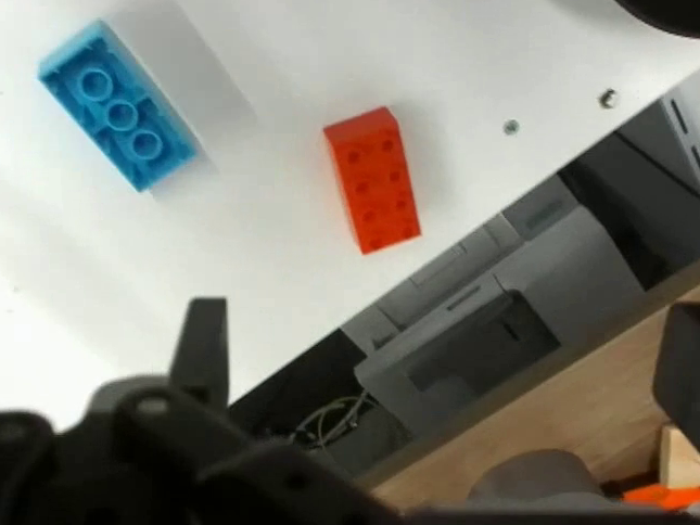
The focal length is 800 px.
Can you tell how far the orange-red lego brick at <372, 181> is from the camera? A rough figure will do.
Somewhere near 37 centimetres.
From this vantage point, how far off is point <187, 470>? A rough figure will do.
Its depth is about 10 centimetres.
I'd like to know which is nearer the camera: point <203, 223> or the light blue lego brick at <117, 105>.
The closer one is the light blue lego brick at <117, 105>.
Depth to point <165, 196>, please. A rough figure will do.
I'd say 37 centimetres.
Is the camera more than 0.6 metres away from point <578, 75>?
no
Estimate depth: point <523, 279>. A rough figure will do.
That's 109 centimetres.
